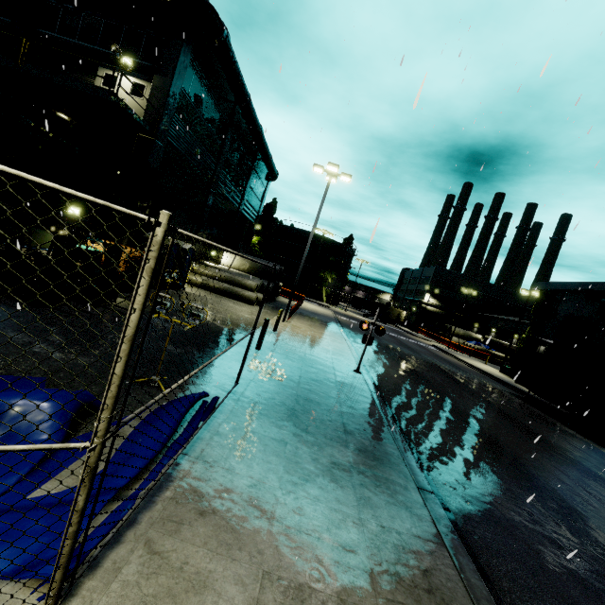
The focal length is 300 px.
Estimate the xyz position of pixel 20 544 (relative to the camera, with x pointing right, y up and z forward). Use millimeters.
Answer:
(-2419, -2079, 2594)

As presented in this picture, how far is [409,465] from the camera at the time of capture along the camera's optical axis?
6238mm

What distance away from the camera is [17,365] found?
5504 millimetres

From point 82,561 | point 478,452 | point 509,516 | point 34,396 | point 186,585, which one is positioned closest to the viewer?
point 82,561

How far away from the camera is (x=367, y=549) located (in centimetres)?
380

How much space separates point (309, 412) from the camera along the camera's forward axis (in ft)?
23.8

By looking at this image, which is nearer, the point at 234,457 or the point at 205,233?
the point at 234,457

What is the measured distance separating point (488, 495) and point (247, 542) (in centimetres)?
597

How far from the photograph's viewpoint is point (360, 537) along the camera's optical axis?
13.0 feet

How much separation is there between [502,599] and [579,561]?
286 centimetres

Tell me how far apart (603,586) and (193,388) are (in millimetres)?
7998

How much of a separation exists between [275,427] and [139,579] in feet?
11.4

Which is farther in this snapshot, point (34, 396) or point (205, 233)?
point (205, 233)

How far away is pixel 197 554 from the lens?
120 inches

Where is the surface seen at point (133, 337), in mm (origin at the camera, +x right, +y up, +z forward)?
(-1176, -240, 2107)

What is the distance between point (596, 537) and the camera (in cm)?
643

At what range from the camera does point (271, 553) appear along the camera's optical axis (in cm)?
333

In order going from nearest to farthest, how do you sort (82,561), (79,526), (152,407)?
(79,526)
(82,561)
(152,407)

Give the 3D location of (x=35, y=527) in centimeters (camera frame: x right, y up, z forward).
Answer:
(-245, -206, 277)

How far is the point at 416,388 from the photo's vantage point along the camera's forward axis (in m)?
14.6

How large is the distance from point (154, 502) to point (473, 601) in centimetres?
390

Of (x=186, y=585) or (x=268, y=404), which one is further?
(x=268, y=404)

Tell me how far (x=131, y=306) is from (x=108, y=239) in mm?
15874
